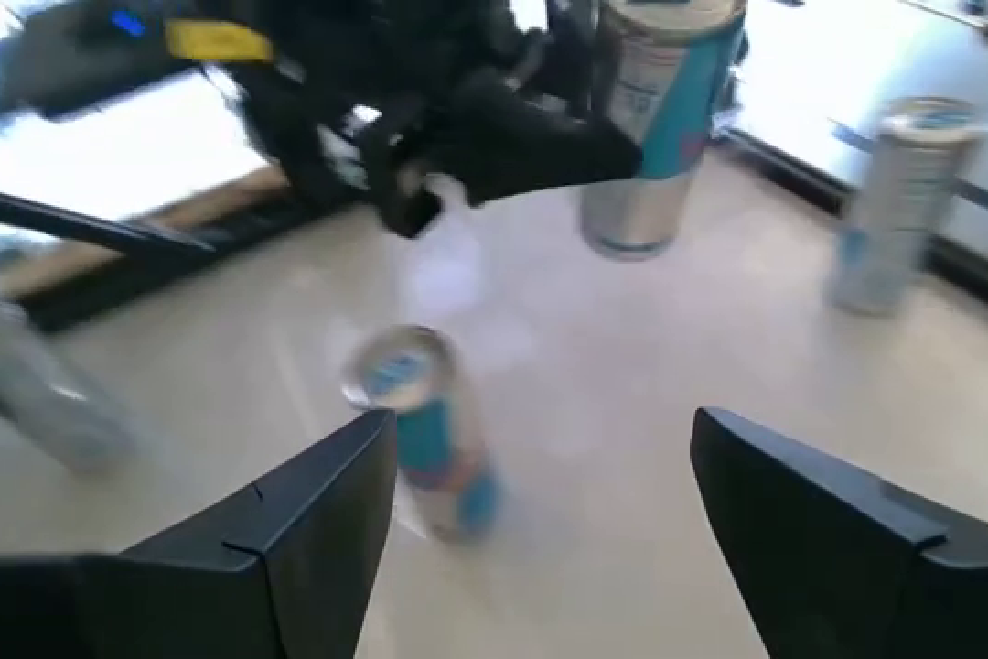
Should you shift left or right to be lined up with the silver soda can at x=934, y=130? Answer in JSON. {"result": "right"}
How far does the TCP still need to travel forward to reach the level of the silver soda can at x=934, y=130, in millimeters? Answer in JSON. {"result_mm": 250}
